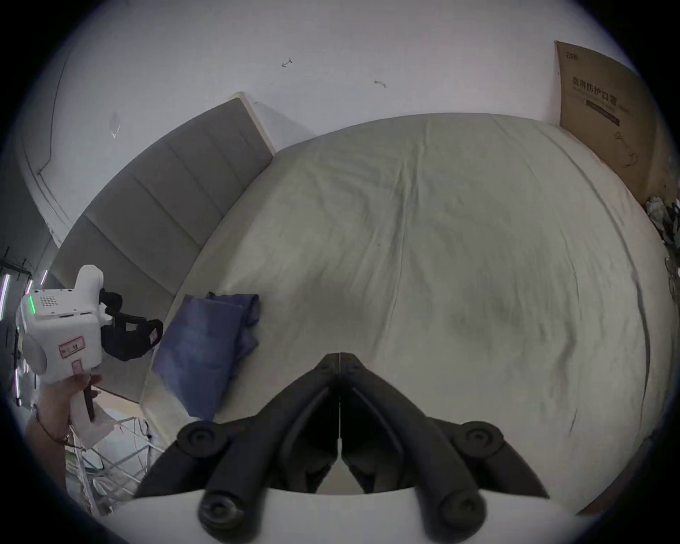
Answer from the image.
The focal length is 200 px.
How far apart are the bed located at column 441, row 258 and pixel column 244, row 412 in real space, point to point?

They're about 0.325 metres apart.

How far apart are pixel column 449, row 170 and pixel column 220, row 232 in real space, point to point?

They're about 0.610 metres apart.

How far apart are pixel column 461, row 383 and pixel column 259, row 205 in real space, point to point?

They're about 0.579 metres apart.

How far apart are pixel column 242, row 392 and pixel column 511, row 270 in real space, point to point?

They're about 0.384 metres apart.

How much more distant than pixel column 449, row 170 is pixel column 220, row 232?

It's 0.180 metres deeper.

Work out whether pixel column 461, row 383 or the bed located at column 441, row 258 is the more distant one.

The bed located at column 441, row 258, by depth.

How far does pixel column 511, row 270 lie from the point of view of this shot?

It's roughly 0.191 metres from the lens.

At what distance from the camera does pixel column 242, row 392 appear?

0.219 metres, roughly.

